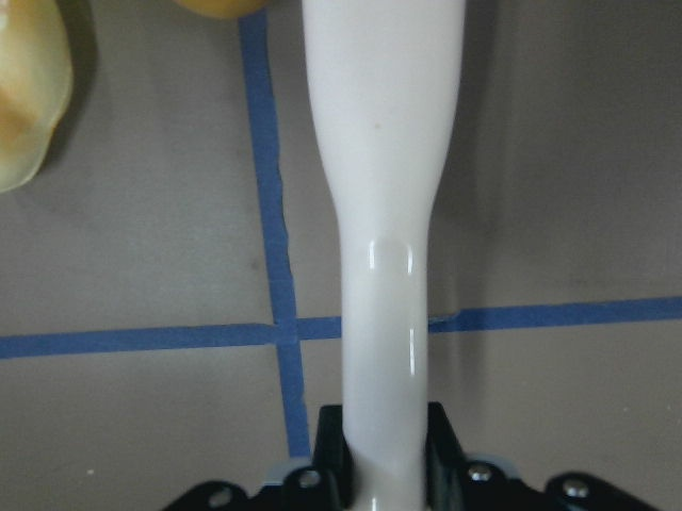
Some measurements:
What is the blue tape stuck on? The grey surface
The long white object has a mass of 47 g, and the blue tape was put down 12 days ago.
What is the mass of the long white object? The long white object has a mass of 47 g.
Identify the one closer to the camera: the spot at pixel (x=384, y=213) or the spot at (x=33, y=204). spot at pixel (x=384, y=213)
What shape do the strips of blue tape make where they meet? The strips of blue tape make a cross.
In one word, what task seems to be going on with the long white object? Grasping
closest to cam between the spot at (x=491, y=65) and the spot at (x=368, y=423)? spot at (x=368, y=423)
